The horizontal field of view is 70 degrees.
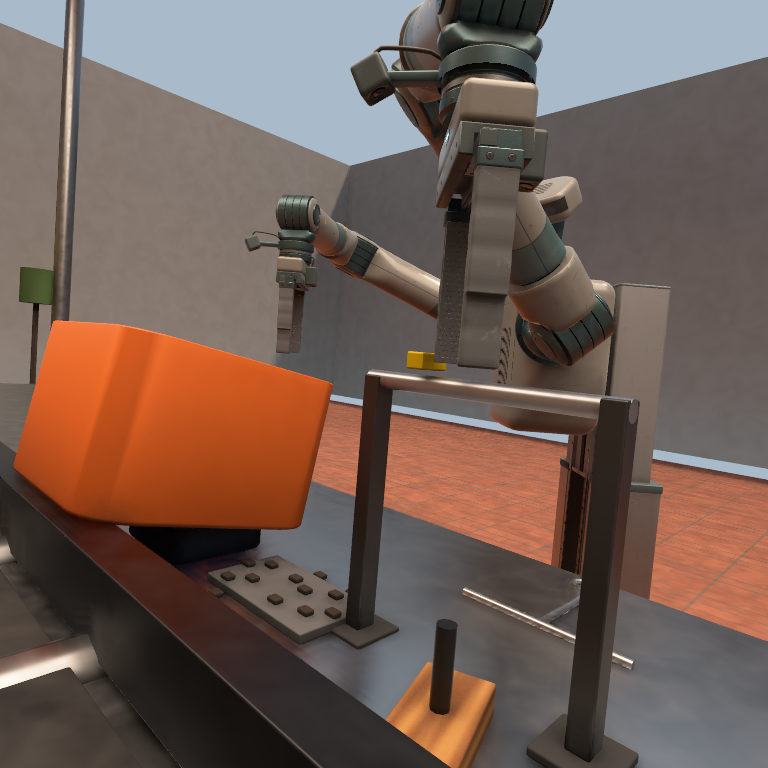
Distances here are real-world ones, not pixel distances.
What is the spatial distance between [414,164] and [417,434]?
7757 millimetres

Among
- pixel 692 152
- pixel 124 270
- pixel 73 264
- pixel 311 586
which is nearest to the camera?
pixel 311 586

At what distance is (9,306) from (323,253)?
10390 mm

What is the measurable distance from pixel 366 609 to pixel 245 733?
0.883ft

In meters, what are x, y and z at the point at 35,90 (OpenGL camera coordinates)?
(-5.972, 5.030, -9.434)

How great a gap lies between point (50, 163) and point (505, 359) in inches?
441.92

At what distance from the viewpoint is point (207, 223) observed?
1189.4cm

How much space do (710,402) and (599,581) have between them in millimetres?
9652

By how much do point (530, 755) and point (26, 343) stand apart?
11339 mm

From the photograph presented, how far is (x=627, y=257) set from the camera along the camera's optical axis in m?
9.571

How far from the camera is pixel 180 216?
37.581 ft

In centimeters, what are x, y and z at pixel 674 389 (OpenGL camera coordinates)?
(475.9, -9.0, -901.7)

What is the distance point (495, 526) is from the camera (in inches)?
151.56

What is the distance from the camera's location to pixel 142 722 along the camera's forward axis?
16.03 inches

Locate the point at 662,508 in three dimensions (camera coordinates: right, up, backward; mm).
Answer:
(2411, -1078, -4765)

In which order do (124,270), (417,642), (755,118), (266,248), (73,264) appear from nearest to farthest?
1. (417,642)
2. (755,118)
3. (73,264)
4. (124,270)
5. (266,248)

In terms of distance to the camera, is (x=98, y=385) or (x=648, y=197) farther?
(x=648, y=197)

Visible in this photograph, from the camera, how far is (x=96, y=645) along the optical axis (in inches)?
18.09

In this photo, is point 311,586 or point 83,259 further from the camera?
point 83,259

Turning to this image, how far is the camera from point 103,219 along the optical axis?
1040.3 cm

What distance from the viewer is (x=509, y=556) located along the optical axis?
81.9 centimetres

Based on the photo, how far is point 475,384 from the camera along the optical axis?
0.469 metres

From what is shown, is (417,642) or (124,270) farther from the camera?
(124,270)
